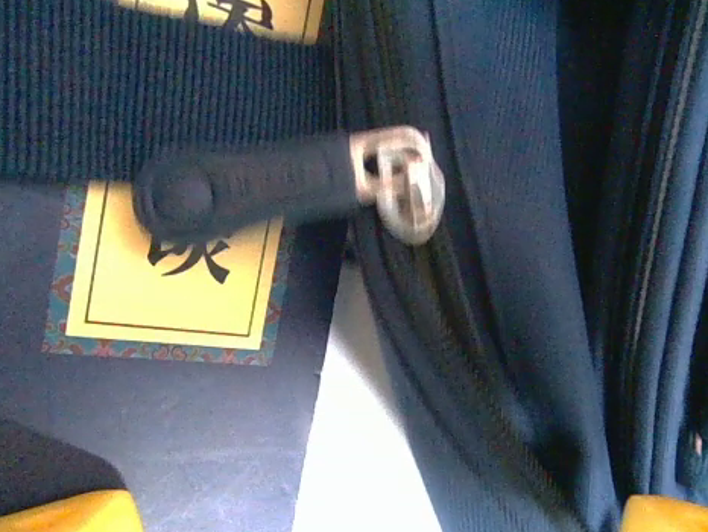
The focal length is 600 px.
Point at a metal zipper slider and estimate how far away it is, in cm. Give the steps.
Position in the image: (196, 193)
Edge pixels: (135, 185), (442, 185)
Size in pixels = 442 - 135 = 307 px
Actual size: about 4.4 cm
Depth = focal length * actual size / size in pixels = 600 * 4.4 / 307 = 8.6 cm
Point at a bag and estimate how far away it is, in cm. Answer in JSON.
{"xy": [619, 318], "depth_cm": 10.3}
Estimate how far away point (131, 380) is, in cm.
9.4
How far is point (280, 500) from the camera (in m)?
0.113
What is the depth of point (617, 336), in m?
0.103
